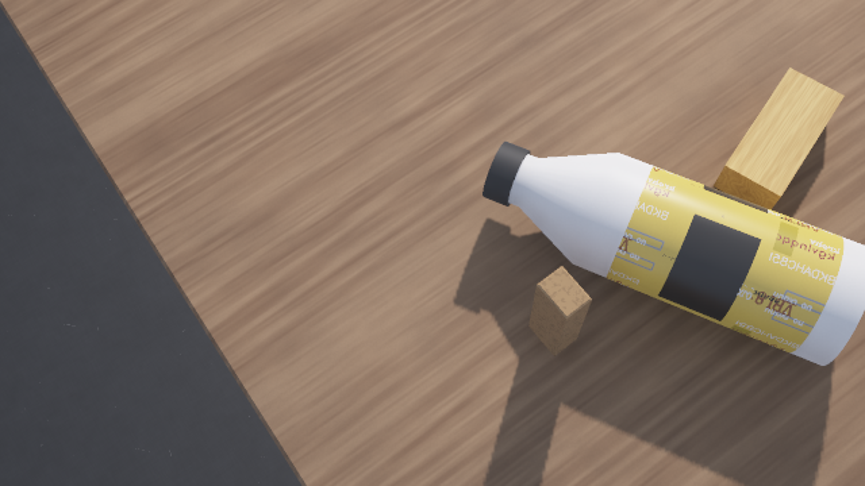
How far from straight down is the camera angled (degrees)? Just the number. 23
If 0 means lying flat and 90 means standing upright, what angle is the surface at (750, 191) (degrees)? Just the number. 90
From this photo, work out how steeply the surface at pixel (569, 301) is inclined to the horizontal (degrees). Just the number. 0
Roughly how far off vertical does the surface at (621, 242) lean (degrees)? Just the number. 44
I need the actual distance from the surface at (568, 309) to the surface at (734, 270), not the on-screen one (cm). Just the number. 7.8
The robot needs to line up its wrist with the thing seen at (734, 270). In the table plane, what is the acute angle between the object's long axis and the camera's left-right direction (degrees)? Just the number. 25
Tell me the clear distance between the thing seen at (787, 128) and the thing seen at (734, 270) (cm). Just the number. 1.7
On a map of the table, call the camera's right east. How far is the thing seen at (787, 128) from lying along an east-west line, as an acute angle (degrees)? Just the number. 54
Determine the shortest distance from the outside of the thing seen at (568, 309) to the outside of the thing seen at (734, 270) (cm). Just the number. 1.8
